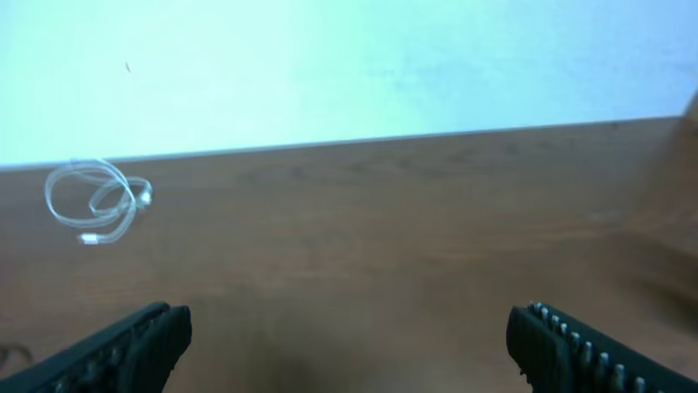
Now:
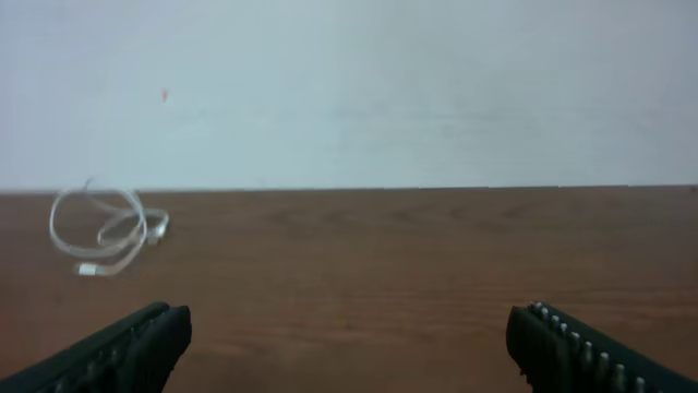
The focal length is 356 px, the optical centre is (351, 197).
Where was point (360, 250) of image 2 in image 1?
[322, 202]
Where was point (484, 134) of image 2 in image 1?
[433, 86]
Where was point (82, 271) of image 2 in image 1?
[85, 241]
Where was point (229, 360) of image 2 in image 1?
[221, 301]
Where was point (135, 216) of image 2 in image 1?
[121, 187]
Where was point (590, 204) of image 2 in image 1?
[527, 144]
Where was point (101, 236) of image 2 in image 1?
[95, 207]
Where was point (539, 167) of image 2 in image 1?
[484, 112]
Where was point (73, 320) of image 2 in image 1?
[90, 281]
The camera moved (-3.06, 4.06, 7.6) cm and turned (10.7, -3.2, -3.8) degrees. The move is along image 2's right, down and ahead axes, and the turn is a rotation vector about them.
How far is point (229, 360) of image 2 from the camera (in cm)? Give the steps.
Same point in image 1: (221, 301)
Lens distortion: small
Without the rotation = (221, 301) rotated by (-10.7, 3.2, 3.8) degrees = (225, 366)
Disparity in y = 366 - 360 = 6 px, too small to triangulate
Depth ~ 32.1 cm
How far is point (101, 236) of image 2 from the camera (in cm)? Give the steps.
Same point in image 1: (95, 207)
Lens distortion: small
Without the rotation = (95, 207) rotated by (-10.7, 3.2, 3.8) degrees = (118, 257)
Disparity in y = 257 - 236 = 21 px
Pixels from centre = 257 - 197 = 60 px
Depth = (focal length * move down - pixels from centre * move ahead) / disparity = (356 * 4.06 - 60 * 7.6) / 21 = (1445.36 - 456) / 21 = 989.36 / 21 = 47.1 cm
